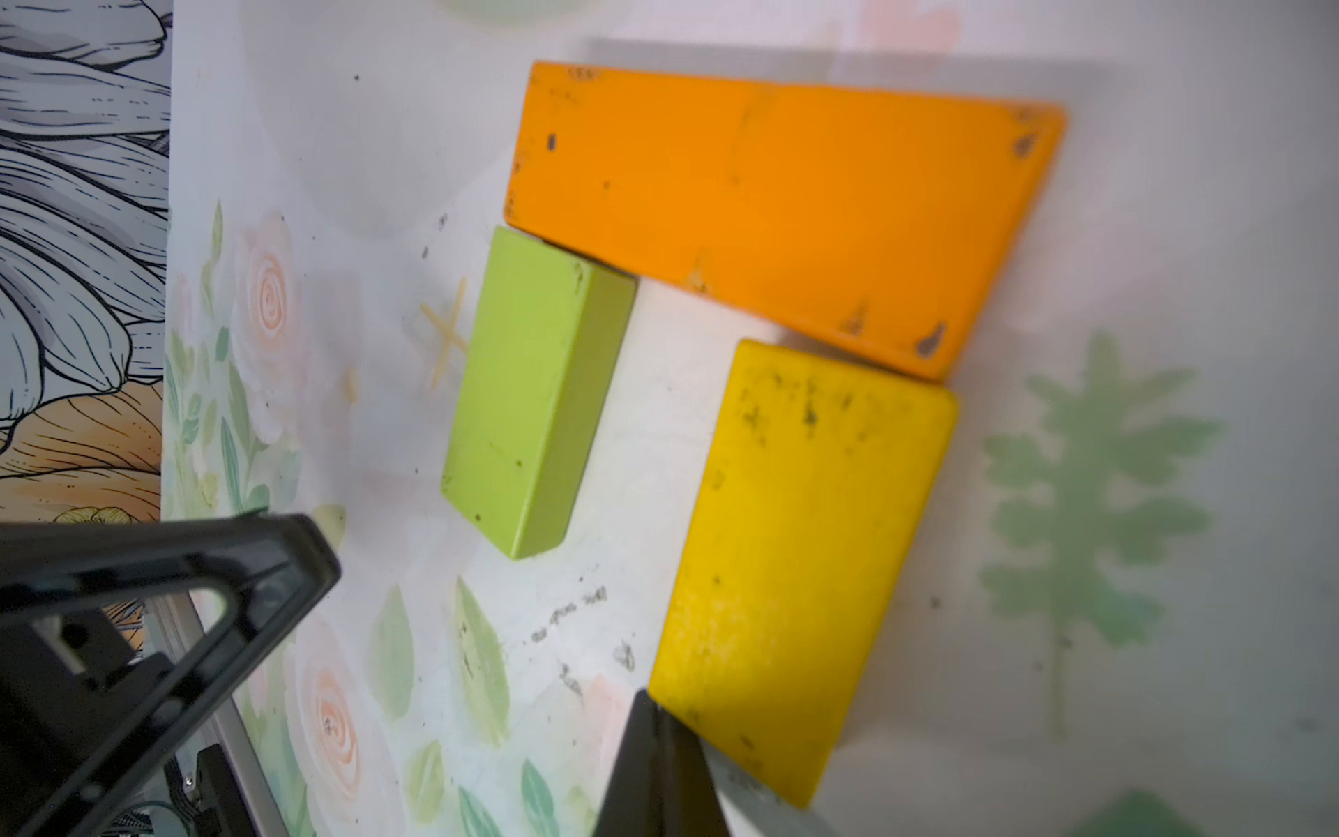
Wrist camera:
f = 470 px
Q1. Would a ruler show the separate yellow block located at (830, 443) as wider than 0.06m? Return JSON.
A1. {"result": false}

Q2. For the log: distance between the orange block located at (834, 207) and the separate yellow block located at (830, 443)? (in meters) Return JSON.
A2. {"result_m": 0.029}

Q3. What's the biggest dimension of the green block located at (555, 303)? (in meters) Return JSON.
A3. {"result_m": 0.059}

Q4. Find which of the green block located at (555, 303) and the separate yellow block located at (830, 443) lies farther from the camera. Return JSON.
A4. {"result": "green block"}

